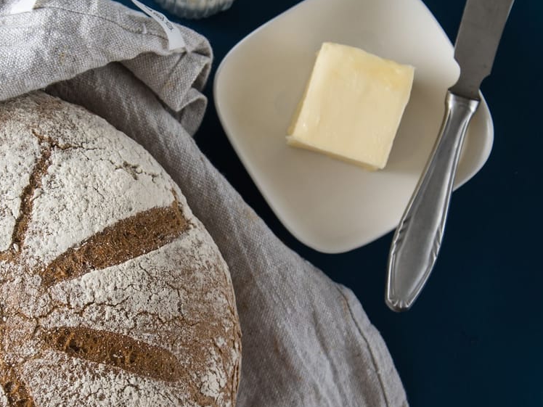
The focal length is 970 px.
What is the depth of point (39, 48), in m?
0.37
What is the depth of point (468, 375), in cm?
47.0
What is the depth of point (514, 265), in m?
0.47
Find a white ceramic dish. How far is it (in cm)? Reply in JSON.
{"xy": [282, 83], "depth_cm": 44.0}
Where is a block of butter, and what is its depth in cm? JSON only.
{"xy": [351, 105], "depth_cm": 41.5}
